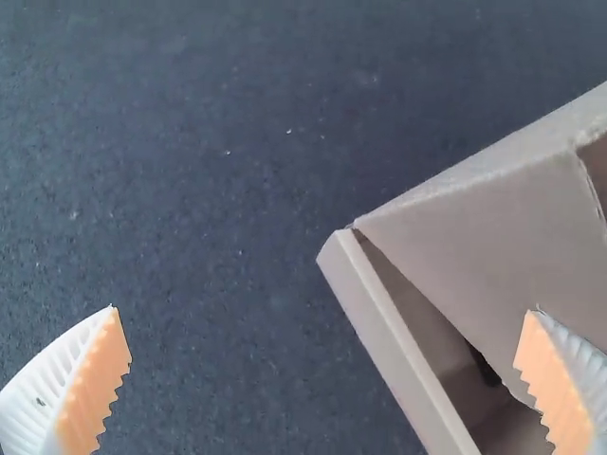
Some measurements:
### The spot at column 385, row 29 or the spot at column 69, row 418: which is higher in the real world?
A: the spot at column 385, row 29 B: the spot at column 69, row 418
B

